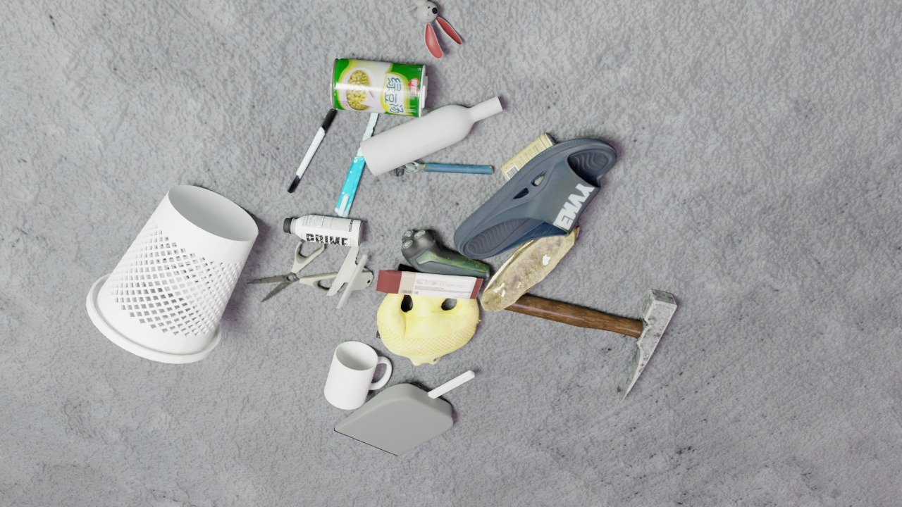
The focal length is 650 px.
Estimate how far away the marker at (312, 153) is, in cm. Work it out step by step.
Edges: (335, 108), (289, 192)
True size parallel to the image plane ≈ 13.7 cm
Size in the image = sqrt((335 - 289)^2 + (192 - 108)^2) = 96 px
Distance = focal length * true size / size in the image = 650 * 13.7 / 96 = 92.8 cm
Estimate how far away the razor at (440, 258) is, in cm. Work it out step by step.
Edges: (405, 231), (488, 280)
True size parallel to the image plane ≈ 14.7 cm
Size in the image = sqrt((488 - 405)^2 + (280 - 231)^2) = 96 px
Distance = focal length * true size / size in the image = 650 * 14.7 / 96 = 99.5 cm
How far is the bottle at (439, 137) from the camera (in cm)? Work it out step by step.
Edges: (365, 161), (501, 102)
True size parallel to the image plane ≈ 20.2 cm
Size in the image = sqrt((501 - 365)^2 + (161 - 102)^2) = 148 px
Distance = focal length * true size / size in the image = 650 * 20.2 / 148 = 88.7 cm
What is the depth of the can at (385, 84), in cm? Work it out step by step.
Edges: (330, 83), (427, 91)
True size parallel to the image plane ≈ 12.6 cm
Size in the image = sqrt((427 - 330)^2 + (91 - 83)^2) = 97 px
Distance = focal length * true size / size in the image = 650 * 12.6 / 97 = 84.4 cm
